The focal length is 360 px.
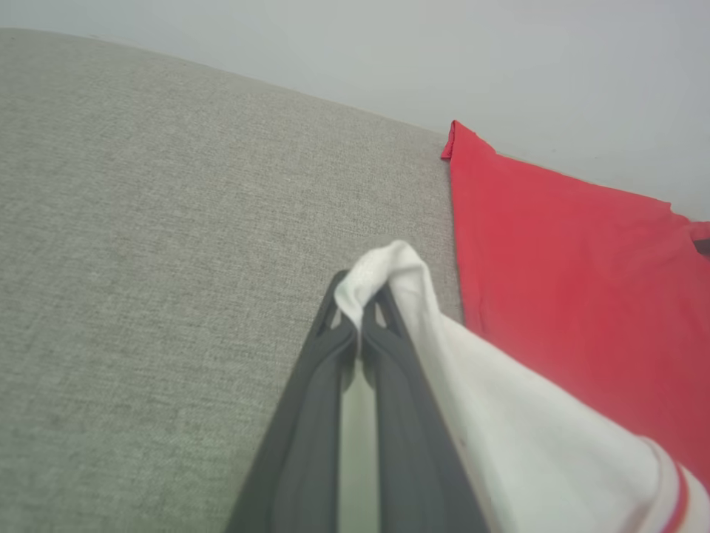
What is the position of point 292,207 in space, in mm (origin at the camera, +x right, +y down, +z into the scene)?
(-35, -33, 205)

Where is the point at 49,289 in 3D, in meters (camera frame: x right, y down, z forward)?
(-0.116, 0.009, 0.139)

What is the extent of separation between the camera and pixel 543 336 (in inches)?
7.31

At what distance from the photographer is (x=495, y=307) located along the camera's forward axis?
0.190 m

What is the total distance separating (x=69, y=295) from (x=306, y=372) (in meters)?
0.121

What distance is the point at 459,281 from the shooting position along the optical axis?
0.647 feet

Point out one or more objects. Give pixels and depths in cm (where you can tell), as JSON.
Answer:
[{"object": "white sleeve", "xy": [410, 310]}, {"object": "pale wall", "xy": [492, 66], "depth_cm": 46.7}]

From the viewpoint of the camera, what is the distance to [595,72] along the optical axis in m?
0.462

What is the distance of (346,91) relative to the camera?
50.0 centimetres

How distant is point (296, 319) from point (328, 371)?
87 millimetres

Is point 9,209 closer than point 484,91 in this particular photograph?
Yes

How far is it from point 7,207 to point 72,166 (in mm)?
38

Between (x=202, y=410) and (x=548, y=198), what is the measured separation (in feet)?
0.956

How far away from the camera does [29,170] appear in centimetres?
17.6

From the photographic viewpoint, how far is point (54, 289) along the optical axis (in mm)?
139

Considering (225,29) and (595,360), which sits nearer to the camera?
(595,360)

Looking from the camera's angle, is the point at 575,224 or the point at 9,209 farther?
the point at 575,224

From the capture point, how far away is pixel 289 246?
183 mm
